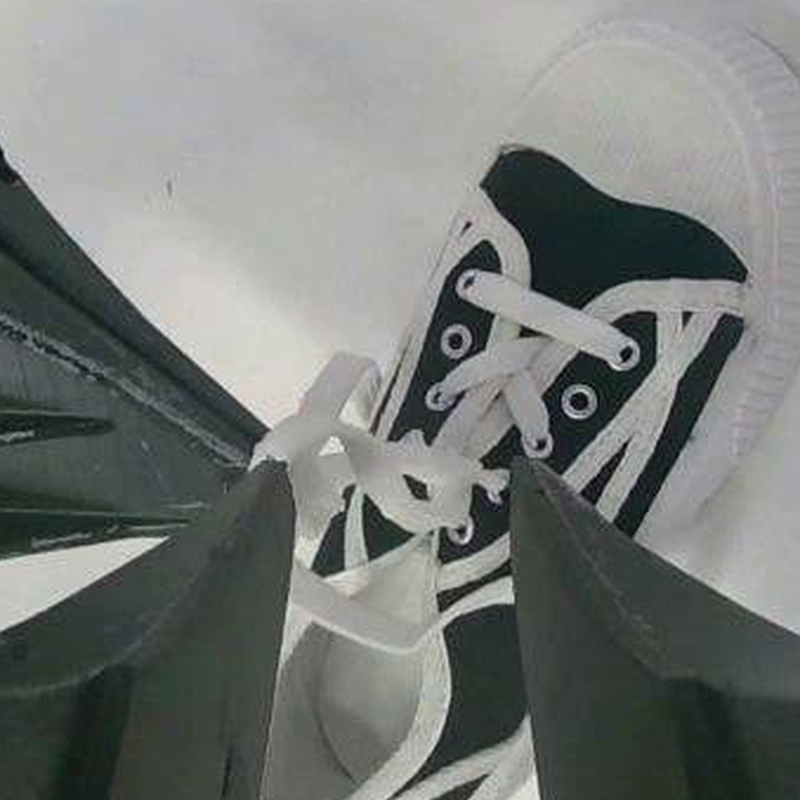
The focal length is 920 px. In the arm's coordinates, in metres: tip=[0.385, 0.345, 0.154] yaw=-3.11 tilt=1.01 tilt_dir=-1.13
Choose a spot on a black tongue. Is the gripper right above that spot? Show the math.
Black tongue: pixel (591, 241)
Where the gripper would land: (603, 445)
Gap right in the picture: about -0.004 m
Gap up in the picture: about 0.050 m
Picture right, in the arm's axes = (cos(yaw), sin(yaw)) = (cos(-3.11), sin(-3.11)) = (-1.000, -0.032)
Picture up, in the arm's axes = (-sin(yaw), cos(yaw)) = (0.032, -1.000)
Move = gap right * picture right + gap up * picture up = -0.004 * (-1.000, -0.032) + 0.050 * (0.032, -1.000) = (0.006, -0.050) m
New position = tip + move = (0.385, 0.345) + (0.006, -0.050) = (0.391, 0.295) m
Distance to move = sqrt(0.006^2 + (-0.050)^2) = 0.050 m
Lined up (within 0.02 m)? 0.050 >= 0.02, so no
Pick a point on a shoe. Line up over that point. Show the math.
Shoe: pixel (612, 324)
Where the gripper would land: (603, 445)
Gap right in the picture: about 0.002 m
Gap up in the picture: about 0.029 m
Picture right, in the arm's axes = (cos(yaw), sin(yaw)) = (cos(-3.11), sin(-3.11)) = (-1.000, -0.032)
Picture up, in the arm's axes = (-sin(yaw), cos(yaw)) = (0.032, -1.000)
Move = gap right * picture right + gap up * picture up = 0.002 * (-1.000, -0.032) + 0.029 * (0.032, -1.000) = (-0.001, -0.029) m
New position = tip + move = (0.385, 0.345) + (-0.001, -0.029) = (0.384, 0.316) m
Distance to move = sqrt((-0.001)^2 + (-0.029)^2) = 0.029 m
Lined up before moving (within 0.02 m)? 0.029 >= 0.02, so no
